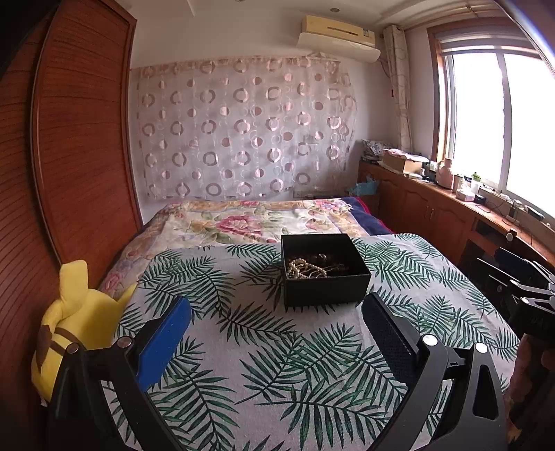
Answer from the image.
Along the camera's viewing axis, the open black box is 29.7 cm out.
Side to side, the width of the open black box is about 13.5 cm.
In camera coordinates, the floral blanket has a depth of 128.3 cm.
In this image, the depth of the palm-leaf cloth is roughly 22.8 cm.
